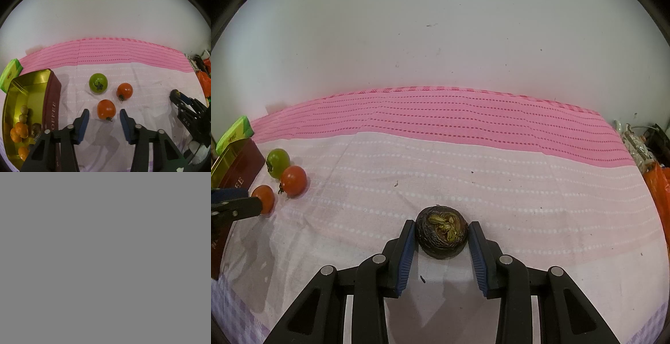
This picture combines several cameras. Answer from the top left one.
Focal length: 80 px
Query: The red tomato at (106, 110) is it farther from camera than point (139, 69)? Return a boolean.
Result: false
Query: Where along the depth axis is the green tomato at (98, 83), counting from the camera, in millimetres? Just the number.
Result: 142
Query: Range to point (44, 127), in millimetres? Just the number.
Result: 84
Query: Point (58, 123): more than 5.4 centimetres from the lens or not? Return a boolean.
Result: true
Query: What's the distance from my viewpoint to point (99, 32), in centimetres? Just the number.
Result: 26
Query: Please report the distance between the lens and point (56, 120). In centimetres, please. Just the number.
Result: 12
